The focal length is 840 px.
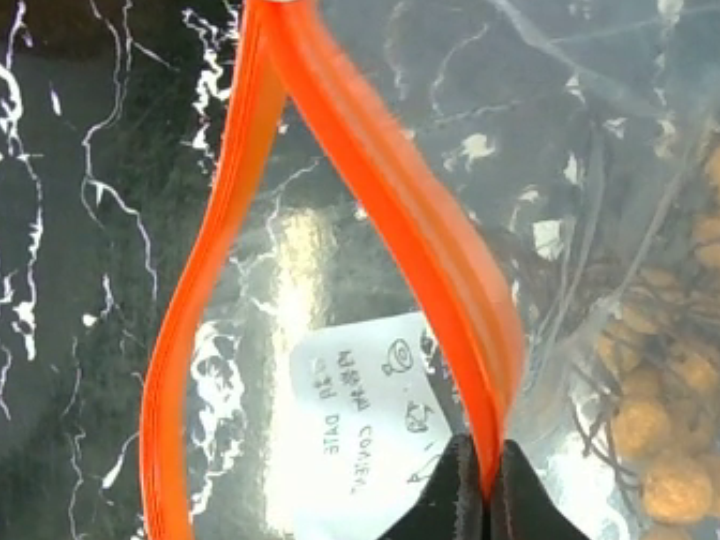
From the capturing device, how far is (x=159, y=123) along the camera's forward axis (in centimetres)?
38.4

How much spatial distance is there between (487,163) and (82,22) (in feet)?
0.605

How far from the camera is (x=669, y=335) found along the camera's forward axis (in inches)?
12.60

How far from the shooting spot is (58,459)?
414 millimetres

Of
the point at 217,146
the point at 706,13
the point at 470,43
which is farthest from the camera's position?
the point at 217,146

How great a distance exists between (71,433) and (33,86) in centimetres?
15.6

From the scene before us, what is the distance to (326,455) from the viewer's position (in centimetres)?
37.7

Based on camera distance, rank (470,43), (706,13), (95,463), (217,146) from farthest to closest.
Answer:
(95,463) → (217,146) → (470,43) → (706,13)

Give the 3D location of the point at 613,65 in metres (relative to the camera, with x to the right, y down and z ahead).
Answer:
(0.100, -0.080, 0.326)

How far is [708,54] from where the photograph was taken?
12.38 inches

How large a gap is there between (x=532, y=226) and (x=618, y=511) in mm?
123

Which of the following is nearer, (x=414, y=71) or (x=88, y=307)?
(x=414, y=71)

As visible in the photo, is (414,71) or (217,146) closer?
(414,71)

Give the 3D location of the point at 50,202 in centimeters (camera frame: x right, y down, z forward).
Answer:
(-13.5, -2.9, 40.1)

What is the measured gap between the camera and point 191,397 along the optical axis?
1.287 ft

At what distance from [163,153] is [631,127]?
199 millimetres

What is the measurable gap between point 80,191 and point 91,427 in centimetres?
10.8

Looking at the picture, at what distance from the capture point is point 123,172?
391 millimetres

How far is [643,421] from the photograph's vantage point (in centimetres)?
32.2

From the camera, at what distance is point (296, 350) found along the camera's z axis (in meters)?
0.377

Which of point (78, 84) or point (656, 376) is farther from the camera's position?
point (78, 84)

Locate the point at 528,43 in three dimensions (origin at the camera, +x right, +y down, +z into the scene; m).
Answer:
(0.067, -0.089, 0.335)
